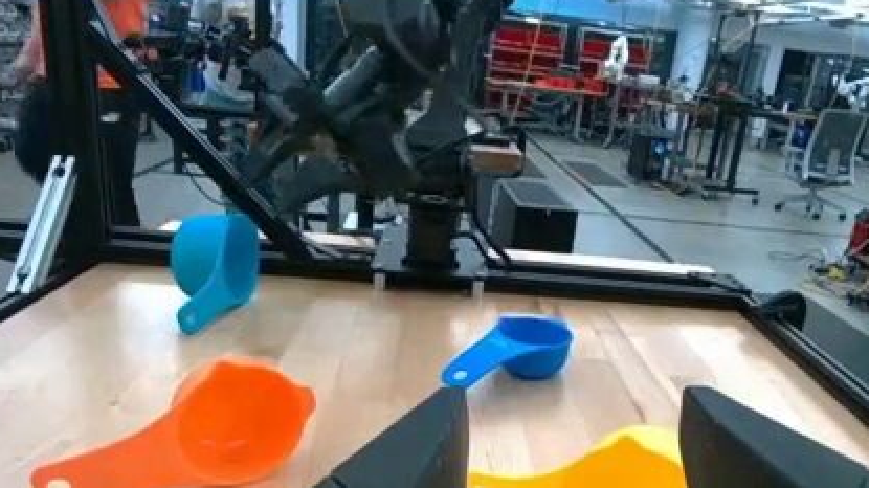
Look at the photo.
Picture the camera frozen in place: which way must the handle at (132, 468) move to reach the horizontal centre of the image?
right
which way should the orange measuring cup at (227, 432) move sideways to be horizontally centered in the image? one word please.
right
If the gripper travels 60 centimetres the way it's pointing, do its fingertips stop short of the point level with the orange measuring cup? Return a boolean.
false
